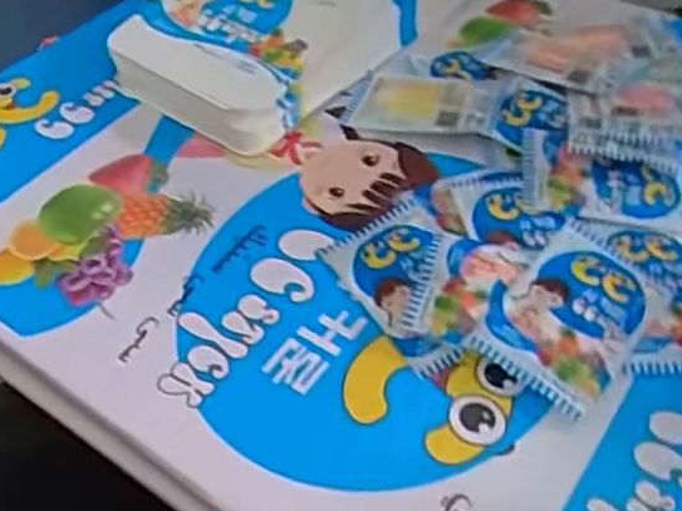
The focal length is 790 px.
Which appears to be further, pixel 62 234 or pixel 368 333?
pixel 62 234

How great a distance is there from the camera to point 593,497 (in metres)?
0.359

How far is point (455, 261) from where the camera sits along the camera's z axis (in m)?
0.433

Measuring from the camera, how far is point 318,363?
41.2 cm

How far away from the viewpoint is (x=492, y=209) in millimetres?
464

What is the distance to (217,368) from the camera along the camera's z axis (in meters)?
0.406

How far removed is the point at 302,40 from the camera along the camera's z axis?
1.726ft

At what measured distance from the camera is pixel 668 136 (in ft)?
1.589

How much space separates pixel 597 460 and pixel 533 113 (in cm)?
24.2

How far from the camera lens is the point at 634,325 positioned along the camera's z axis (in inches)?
16.15

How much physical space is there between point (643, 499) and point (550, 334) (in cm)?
8.6

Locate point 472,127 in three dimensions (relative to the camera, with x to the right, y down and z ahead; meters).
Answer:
(0.085, -0.083, 0.516)

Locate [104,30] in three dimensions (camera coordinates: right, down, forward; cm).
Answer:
(-17.3, -16.5, 57.7)

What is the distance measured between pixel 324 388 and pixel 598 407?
0.133 metres

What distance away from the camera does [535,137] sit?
506 millimetres

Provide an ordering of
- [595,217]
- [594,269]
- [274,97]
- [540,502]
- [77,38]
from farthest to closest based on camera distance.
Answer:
1. [77,38]
2. [274,97]
3. [595,217]
4. [594,269]
5. [540,502]

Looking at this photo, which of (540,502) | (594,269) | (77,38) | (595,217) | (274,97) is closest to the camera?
(540,502)

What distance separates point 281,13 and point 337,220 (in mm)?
164

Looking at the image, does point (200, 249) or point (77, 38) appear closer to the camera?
point (200, 249)

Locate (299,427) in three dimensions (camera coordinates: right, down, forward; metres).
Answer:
(-0.020, 0.083, 0.383)

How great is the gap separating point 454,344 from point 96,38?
358 mm

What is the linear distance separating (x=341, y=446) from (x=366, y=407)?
25mm

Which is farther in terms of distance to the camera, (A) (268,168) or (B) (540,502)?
(A) (268,168)
